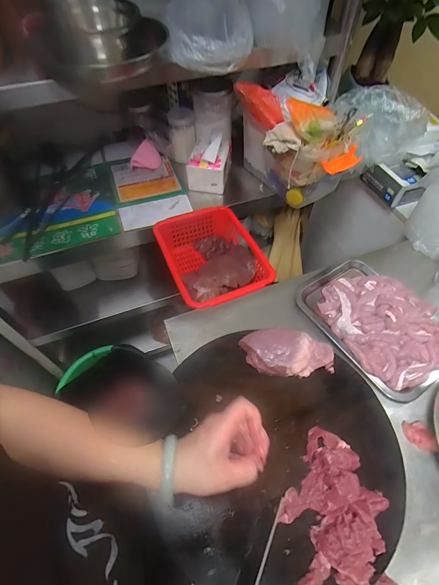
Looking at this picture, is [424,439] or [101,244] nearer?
[424,439]

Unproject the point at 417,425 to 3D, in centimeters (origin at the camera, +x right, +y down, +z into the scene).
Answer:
(29.3, 19.7, 46.9)

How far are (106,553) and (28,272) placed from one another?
2.027 feet

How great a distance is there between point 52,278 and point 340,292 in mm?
822

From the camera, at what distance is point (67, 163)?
84.7 centimetres

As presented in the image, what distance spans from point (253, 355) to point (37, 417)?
280mm

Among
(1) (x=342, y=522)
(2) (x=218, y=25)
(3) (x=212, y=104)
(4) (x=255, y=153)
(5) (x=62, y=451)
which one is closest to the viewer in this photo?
(5) (x=62, y=451)

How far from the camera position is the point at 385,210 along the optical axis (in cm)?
87.5

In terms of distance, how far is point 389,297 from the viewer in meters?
0.551

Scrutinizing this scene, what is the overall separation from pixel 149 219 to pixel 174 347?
1.080 ft

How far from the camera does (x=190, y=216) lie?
72.3 cm

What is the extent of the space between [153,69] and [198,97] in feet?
0.603

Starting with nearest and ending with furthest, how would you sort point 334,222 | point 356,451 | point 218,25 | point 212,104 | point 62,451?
point 62,451, point 356,451, point 218,25, point 212,104, point 334,222

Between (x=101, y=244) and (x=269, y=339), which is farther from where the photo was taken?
(x=101, y=244)

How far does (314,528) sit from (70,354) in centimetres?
101.3

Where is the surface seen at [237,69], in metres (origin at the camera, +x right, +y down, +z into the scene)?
(0.033, -0.405, 0.575)

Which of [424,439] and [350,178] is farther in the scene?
[350,178]

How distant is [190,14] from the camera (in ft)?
1.786

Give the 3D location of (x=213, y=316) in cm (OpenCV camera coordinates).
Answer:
(-1.0, 4.3, 57.9)

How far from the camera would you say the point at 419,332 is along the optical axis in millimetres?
516

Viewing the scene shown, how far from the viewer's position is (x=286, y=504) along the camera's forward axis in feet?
1.240

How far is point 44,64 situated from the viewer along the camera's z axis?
0.524m

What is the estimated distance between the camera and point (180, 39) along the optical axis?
51.9 cm
